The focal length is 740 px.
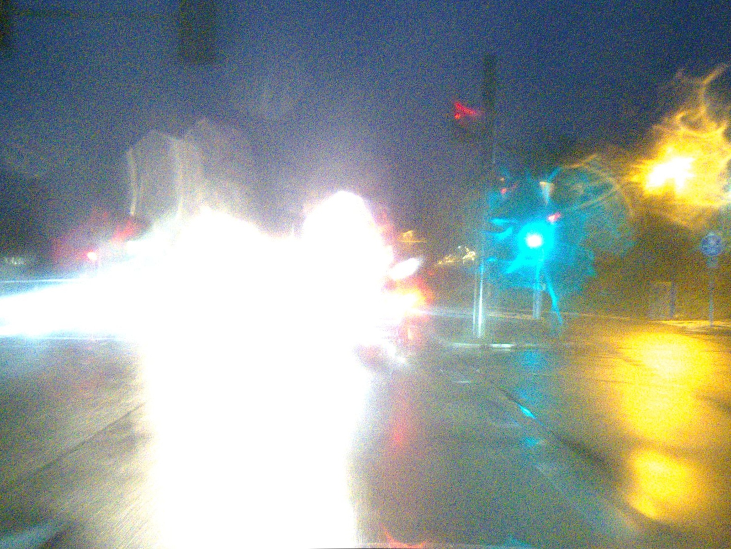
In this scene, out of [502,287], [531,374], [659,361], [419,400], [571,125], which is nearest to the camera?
[419,400]

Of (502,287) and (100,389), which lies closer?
(100,389)

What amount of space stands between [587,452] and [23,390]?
272 inches

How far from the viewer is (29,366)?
1133cm

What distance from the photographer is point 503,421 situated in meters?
7.61

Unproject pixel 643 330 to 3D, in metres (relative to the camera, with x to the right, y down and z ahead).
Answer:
(7.74, 1.47, 20.47)

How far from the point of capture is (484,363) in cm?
1223

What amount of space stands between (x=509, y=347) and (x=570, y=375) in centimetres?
489

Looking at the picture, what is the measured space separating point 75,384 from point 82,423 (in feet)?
7.88

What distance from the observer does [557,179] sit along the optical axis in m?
24.8

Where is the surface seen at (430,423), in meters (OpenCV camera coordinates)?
(0.66, 1.44, 7.51)

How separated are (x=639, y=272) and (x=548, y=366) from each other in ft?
76.0

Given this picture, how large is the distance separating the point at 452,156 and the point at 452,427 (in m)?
15.6

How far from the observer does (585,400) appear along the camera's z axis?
8.82 metres

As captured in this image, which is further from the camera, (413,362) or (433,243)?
(433,243)

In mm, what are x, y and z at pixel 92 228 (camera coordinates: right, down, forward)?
(-10122, -1633, 27340)

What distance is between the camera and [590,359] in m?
13.2

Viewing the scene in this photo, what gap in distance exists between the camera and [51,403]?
8269 mm

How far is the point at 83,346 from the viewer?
1407cm

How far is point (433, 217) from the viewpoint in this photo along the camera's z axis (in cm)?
6553

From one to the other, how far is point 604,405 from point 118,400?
18.5 feet

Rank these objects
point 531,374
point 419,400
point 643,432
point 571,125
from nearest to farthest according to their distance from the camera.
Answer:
point 643,432 < point 419,400 < point 531,374 < point 571,125

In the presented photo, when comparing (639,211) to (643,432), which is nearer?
(643,432)
